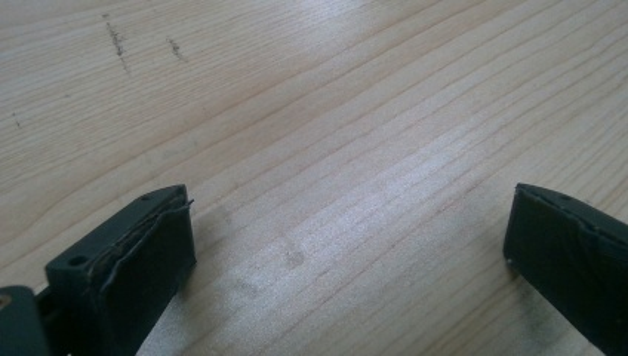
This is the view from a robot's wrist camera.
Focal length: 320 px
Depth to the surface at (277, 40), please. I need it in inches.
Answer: 5.4
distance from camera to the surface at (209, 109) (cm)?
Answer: 12.2
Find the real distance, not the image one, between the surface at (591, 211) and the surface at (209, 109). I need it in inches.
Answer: 4.6
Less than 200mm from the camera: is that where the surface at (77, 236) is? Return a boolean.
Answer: True
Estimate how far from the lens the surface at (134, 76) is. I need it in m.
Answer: 0.129
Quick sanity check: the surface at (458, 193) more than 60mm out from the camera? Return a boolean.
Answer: True
